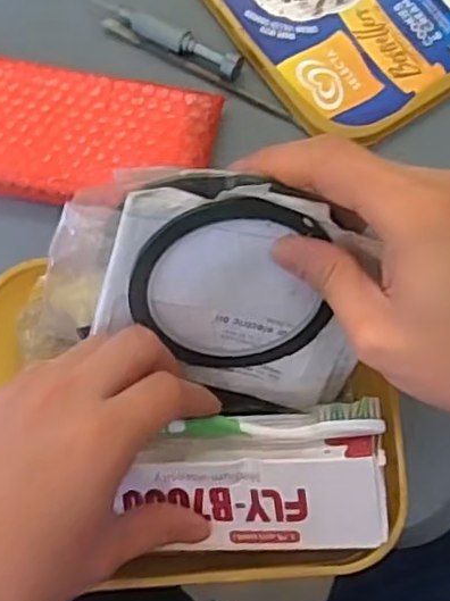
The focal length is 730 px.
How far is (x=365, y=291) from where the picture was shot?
289mm

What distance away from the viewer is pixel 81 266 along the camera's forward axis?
32.3 cm

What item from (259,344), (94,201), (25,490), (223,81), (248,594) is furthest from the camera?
(248,594)

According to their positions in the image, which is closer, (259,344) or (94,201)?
(94,201)

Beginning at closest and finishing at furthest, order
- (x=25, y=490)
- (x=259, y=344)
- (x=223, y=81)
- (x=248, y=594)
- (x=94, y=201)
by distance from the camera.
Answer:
(x=25, y=490) → (x=94, y=201) → (x=259, y=344) → (x=223, y=81) → (x=248, y=594)

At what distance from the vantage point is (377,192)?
26.3cm

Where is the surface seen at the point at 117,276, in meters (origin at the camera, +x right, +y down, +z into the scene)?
(-0.047, -0.010, 0.317)

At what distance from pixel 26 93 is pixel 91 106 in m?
0.040

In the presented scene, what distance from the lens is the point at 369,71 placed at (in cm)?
45.6

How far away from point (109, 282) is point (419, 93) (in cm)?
24.5

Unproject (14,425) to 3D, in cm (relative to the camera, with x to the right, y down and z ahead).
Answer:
(-7.9, 4.7, 27.4)

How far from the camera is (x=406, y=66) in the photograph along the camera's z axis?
1.493ft

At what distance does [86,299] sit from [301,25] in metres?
0.242

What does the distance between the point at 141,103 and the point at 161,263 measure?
0.164 metres

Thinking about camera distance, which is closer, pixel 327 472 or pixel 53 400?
pixel 53 400

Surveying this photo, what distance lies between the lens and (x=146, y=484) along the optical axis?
338 millimetres

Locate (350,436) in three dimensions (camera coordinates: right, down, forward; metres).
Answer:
(0.057, 0.062, 0.330)

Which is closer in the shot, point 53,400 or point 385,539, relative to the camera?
point 53,400

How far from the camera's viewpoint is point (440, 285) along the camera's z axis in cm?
25.5

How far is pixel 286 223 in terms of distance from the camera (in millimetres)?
303

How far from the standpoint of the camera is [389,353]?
10.81 inches

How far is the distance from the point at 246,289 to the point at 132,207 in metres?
0.069

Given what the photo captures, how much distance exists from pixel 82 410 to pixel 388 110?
282 mm
